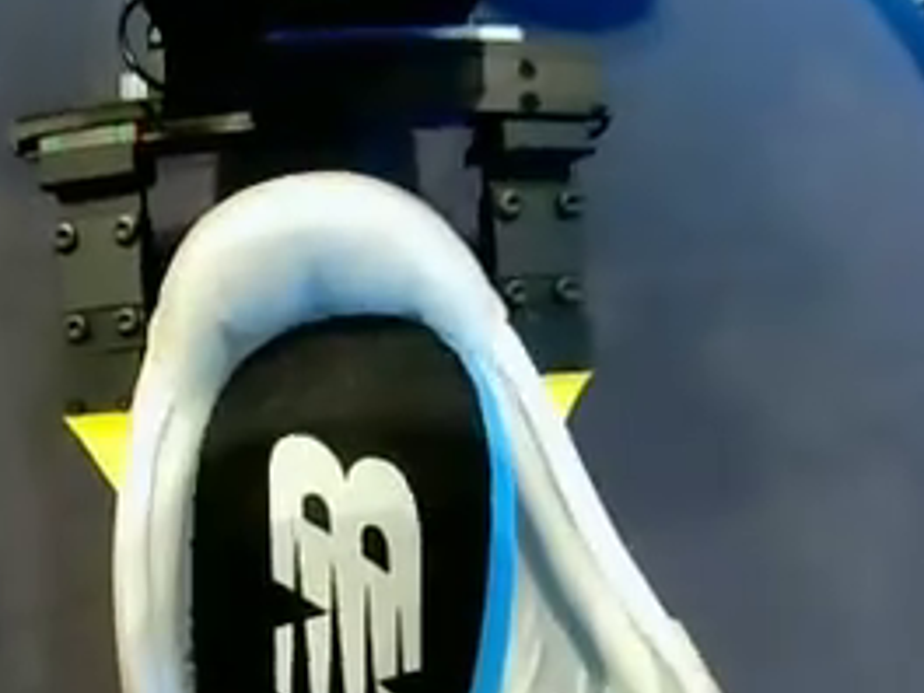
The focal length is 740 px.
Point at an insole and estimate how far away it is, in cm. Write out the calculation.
Pixel: (341, 509)
Edge pixels: (194, 577), (488, 577)
Span in the image = 488 - 194 = 294 px
Actual span ≈ 4.6 cm
Distance = focal length * actual span / span in the image = 740 * 4.6 / 294 = 11.6 cm
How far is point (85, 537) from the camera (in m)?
0.192
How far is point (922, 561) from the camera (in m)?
0.227
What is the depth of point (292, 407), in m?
0.111
